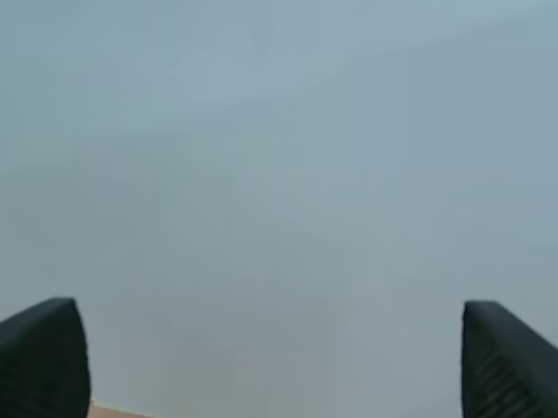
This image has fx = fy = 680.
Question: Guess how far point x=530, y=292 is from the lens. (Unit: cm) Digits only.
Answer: 42.1

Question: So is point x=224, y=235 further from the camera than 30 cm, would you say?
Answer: yes

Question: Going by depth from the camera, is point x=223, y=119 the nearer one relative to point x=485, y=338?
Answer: no

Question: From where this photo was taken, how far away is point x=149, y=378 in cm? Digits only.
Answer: 54.2

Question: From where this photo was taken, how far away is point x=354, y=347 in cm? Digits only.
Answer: 48.4

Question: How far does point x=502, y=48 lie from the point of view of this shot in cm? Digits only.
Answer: 30.1

